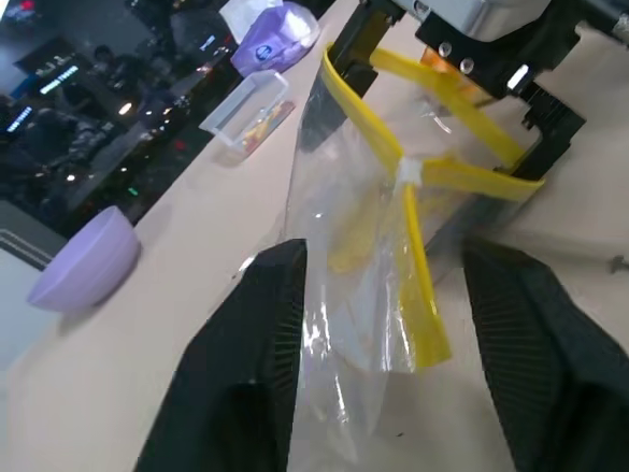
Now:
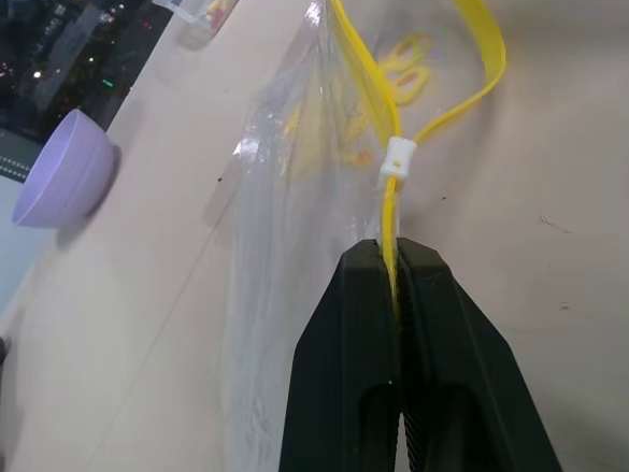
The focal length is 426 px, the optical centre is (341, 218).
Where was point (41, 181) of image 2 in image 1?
[64, 266]
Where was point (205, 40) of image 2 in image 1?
[238, 160]
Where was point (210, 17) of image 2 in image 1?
[245, 143]
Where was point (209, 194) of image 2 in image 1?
[223, 289]
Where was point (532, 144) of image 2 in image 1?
hidden
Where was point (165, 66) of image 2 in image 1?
[198, 178]
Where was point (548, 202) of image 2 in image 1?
hidden
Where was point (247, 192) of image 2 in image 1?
hidden
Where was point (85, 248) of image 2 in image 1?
[88, 336]
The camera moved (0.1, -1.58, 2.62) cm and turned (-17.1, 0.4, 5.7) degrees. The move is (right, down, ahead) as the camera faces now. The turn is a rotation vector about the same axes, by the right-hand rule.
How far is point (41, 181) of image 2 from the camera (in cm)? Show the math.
In image 1: (64, 266)
Lens distortion: small
With the camera's turn undone = (64, 266) rotated by (17.1, -0.4, -5.7) degrees = (59, 166)
Shift in x = 59 − 41 = 18 px
Pixels from centre = 59 − 341 = -282 px
Depth = (focal length × move right − pixels from centre × move ahead) ÷ shift = (426 × 0.1 − (-282) × 2.62) ÷ 18 = (42.6 − (-738.84)) ÷ 18 = 781.44 ÷ 18 = 43.4 cm
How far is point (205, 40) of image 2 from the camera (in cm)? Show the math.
In image 1: (238, 160)
Lens distortion: small
With the camera's turn undone = (238, 160) rotated by (17.1, -0.4, -5.7) degrees = (213, 33)
Shift in x = 213 − 205 = 8 px, too small to triangulate
Estimated depth ≈ 41.9 cm
